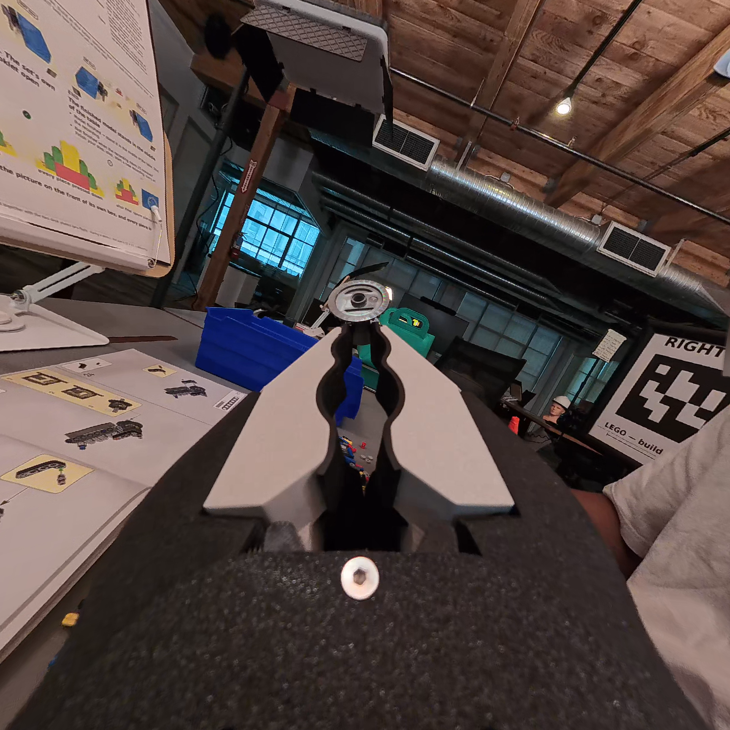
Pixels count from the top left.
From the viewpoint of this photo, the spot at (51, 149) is 0.313 metres away.
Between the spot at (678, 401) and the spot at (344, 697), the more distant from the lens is the spot at (678, 401).
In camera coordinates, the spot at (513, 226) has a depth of 3.591 metres.
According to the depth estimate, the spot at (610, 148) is 2.739 metres from the camera.
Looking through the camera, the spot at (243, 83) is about 0.686 metres away.
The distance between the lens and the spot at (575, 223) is 3.327 metres.
